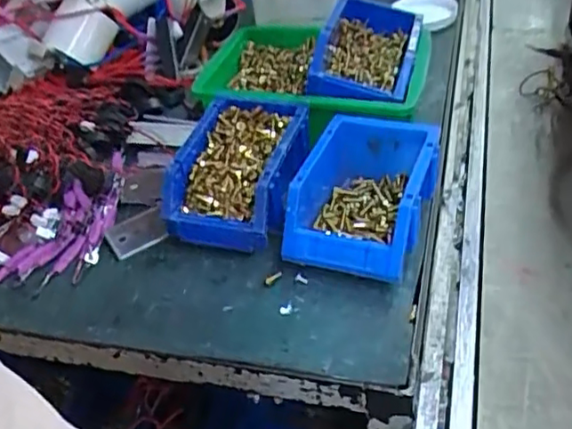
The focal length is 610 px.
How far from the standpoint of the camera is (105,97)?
2.398ft

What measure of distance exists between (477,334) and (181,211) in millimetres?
281

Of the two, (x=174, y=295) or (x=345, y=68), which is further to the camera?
(x=345, y=68)

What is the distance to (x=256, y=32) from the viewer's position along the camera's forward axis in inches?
29.60

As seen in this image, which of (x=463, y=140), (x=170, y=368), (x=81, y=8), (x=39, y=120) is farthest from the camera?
(x=81, y=8)

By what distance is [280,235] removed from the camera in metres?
0.538

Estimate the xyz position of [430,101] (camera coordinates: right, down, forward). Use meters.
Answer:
(0.184, -0.145, 0.764)

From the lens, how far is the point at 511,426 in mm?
429

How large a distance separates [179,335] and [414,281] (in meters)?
0.207

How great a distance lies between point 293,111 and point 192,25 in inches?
10.55

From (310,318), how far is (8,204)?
0.324 meters

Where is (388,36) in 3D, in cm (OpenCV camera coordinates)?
(12.5, -21.7, 73.6)

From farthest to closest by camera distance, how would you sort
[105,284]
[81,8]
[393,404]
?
[81,8] > [105,284] > [393,404]

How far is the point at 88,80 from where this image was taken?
2.550 feet

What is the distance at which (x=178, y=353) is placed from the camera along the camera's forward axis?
0.489 metres

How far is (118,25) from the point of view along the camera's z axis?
0.798 meters

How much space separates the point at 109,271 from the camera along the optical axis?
1.862ft

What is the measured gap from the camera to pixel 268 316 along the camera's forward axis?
0.514 meters

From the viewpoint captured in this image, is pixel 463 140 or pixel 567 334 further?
pixel 463 140

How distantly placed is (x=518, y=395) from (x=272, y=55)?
47.8 cm

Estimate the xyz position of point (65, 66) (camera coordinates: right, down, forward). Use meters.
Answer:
(-0.287, -0.193, 0.808)

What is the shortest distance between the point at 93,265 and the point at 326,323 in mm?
226
